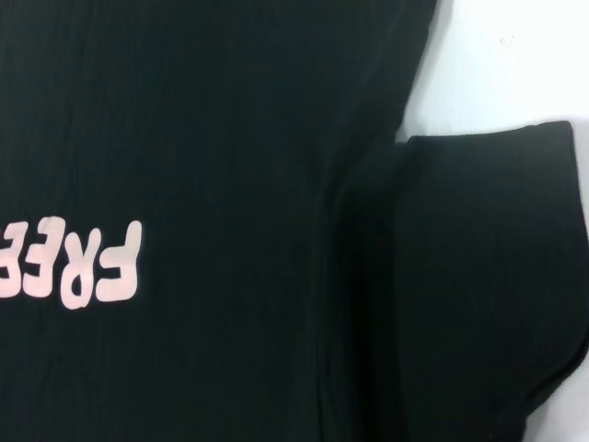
> Please estimate how far the surface at (225, 122) lies from the lettering at (74, 261).
5.4 inches
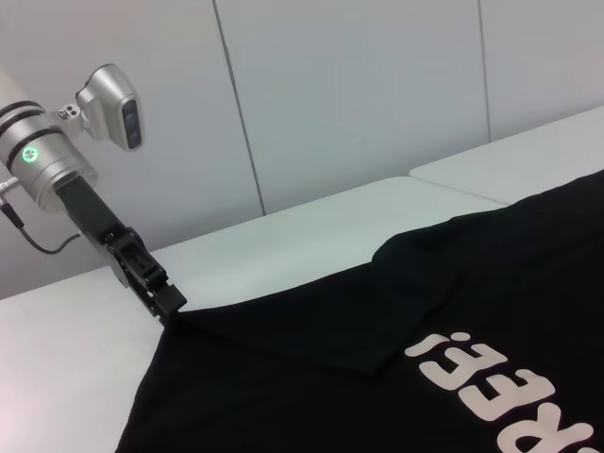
> Please estimate how far the surface at (39, 64) lies from the pale panelled wall at (360, 94).
17.1 inches
